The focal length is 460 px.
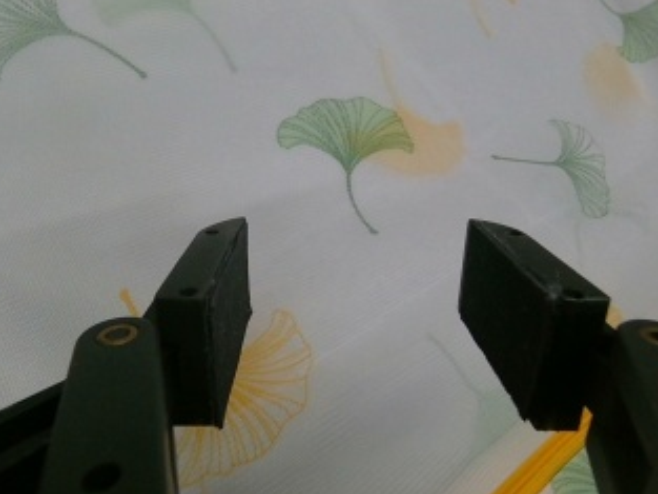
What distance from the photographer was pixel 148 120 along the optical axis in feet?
0.518

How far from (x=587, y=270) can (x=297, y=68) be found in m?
0.148

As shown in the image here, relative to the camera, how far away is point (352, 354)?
0.508ft

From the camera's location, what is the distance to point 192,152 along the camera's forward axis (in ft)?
0.525

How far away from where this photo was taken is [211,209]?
0.155 meters

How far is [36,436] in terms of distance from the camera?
6.4cm

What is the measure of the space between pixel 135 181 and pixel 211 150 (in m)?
0.029

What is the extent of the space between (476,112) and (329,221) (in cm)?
9.7

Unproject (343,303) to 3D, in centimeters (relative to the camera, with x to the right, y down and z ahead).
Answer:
(0.5, 2.0, 16.0)

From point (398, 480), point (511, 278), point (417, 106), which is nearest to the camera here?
point (511, 278)

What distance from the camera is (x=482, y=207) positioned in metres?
0.192

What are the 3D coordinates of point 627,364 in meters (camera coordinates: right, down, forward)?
(0.042, 0.017, 0.065)

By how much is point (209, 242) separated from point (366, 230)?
8.7cm

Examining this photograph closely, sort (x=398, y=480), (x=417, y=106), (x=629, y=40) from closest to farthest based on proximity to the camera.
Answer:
(x=398, y=480), (x=417, y=106), (x=629, y=40)

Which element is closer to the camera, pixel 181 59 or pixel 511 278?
pixel 511 278

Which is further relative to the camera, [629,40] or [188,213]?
[629,40]

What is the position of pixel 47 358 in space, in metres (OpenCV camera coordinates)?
(-0.079, 0.031, 0.124)

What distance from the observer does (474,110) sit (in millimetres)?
213

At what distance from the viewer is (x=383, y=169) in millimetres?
185

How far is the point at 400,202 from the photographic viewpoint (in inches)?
7.15

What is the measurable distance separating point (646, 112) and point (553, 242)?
122 mm

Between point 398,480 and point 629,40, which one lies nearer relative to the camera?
point 398,480

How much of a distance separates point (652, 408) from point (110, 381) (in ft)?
0.225
